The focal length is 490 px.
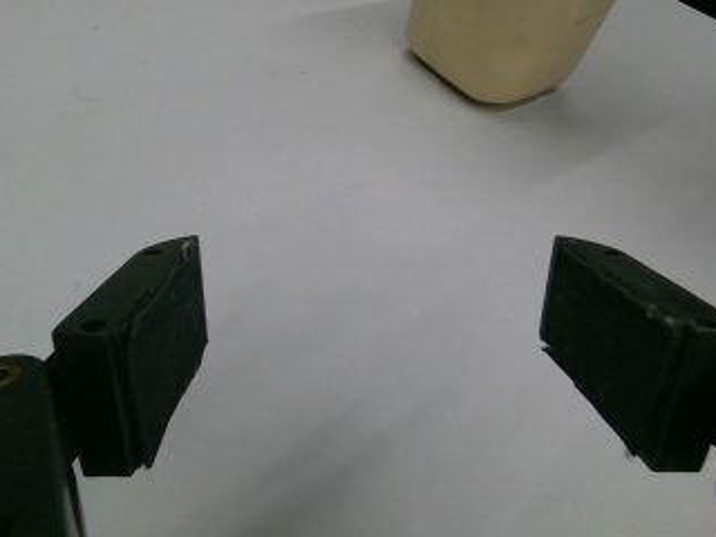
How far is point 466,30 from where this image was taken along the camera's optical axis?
248 mm

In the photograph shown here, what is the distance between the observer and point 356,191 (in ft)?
0.693

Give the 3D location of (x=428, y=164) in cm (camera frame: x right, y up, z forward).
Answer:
(3.3, 5.0, 23.3)

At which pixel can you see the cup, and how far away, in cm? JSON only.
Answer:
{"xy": [504, 52], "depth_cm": 24.3}

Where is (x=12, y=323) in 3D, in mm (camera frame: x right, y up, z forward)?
(-105, -17, 144)

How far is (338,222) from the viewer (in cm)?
19.7

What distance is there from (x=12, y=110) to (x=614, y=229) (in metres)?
0.273

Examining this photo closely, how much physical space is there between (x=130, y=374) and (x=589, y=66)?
0.363 m

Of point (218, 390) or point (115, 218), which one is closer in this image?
point (218, 390)

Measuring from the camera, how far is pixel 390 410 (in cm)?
15.1

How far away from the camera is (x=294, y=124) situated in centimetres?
23.3

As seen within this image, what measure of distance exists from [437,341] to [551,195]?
110mm

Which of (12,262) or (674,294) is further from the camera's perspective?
(12,262)

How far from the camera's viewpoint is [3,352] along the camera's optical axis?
138mm

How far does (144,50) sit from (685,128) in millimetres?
321

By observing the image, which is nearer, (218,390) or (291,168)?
(218,390)

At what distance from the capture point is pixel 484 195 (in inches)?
8.89

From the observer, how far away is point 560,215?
0.746 feet
